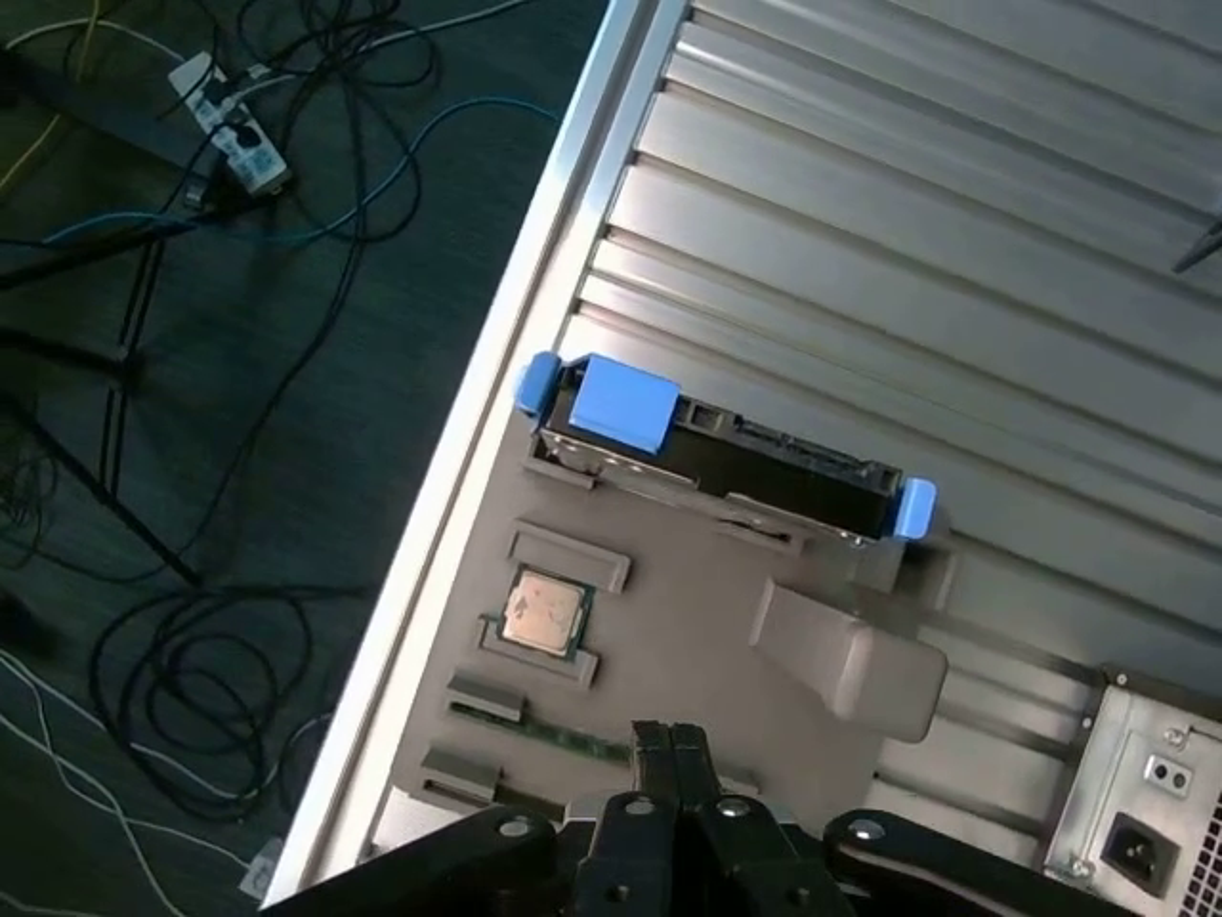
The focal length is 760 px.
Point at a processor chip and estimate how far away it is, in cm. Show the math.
Location: (545, 606)
Edge pixels: (506, 601), (581, 624)
Apparent span = √((581 - 506)² + (624 - 601)²) = 78 px
True span ≈ 3.6 cm
Distance from the camera = focal length · true span / apparent span = 760 · 3.6 / 78 = 35.1 cm
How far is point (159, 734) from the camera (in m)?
1.166
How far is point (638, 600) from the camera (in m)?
0.355
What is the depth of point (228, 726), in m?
1.168
